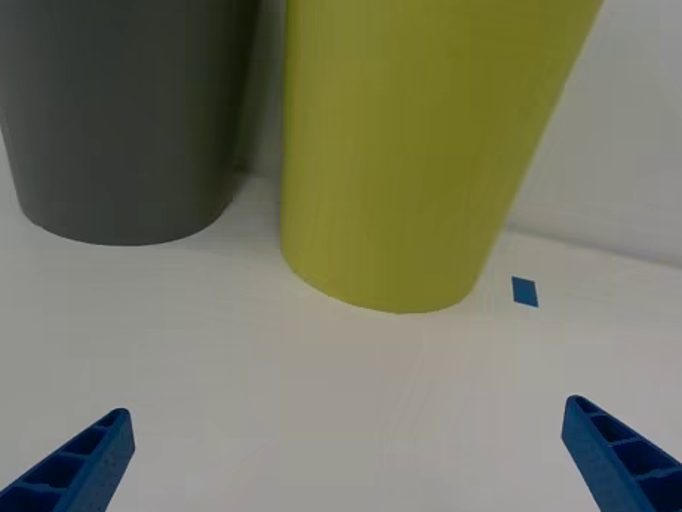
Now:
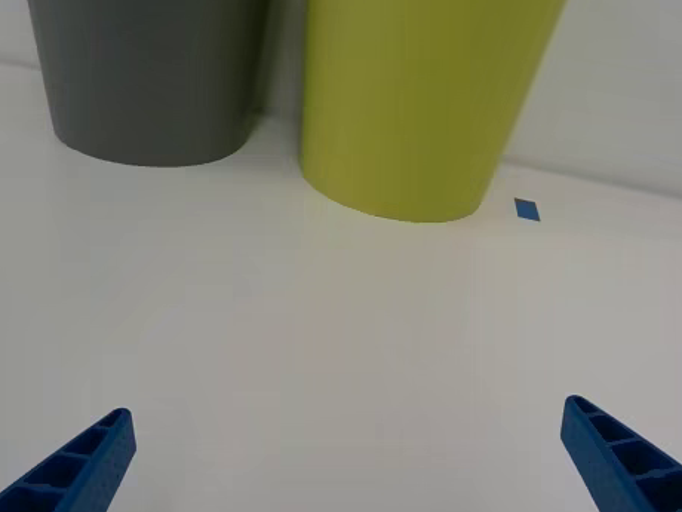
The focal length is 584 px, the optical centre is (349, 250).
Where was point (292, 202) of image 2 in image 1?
[268, 289]
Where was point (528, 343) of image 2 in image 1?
[516, 476]
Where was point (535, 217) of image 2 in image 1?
[533, 302]
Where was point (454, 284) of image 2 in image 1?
[438, 394]
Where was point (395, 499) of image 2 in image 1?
out of view
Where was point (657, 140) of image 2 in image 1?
[669, 210]
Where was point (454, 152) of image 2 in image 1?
[443, 241]
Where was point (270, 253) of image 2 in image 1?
[236, 358]
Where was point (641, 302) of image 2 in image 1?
[647, 412]
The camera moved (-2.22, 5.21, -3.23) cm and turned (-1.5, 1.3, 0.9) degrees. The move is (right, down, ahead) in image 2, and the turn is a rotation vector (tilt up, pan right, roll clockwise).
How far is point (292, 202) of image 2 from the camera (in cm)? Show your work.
In image 1: (268, 289)
Lens distortion: small
Without the rotation = (268, 289) rotated by (1.5, -1.3, -0.9) degrees = (255, 275)
Parallax in y = 275 − 202 = 73 px
Pixels from centre = 275 − 250 = 25 px
Depth = (focal length × move down − pixels from centre × move ahead) ÷ parallax = (584 × 5.21 − 25 × (-3.23)) ÷ 73 = (3042.64 − (-80.75)) ÷ 73 = 3123.39 ÷ 73 = 42.8 cm
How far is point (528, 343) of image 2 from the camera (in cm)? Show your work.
In image 1: (516, 476)
Lens distortion: small
Without the rotation = (516, 476) rotated by (1.5, -1.3, -0.9) degrees = (504, 455)
Parallax in y = 455 − 343 = 112 px
Pixels from centre = 455 − 250 = 205 px
Depth = (focal length × move down − pixels from centre × move ahead) ÷ parallax = (584 × 5.21 − 205 × (-3.23)) ÷ 112 = (3042.64 − (-662.15)) ÷ 112 = 3704.79 ÷ 112 = 33.1 cm
